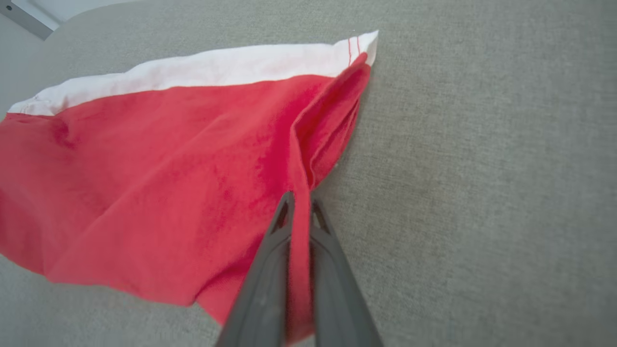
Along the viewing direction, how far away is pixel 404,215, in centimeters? Approximately 10.4cm
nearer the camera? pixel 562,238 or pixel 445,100 Pixel 562,238
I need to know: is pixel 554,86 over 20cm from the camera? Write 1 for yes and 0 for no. 0
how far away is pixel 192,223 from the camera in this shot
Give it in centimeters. Approximately 12.3cm
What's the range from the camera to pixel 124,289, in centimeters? Approximately 12.5cm
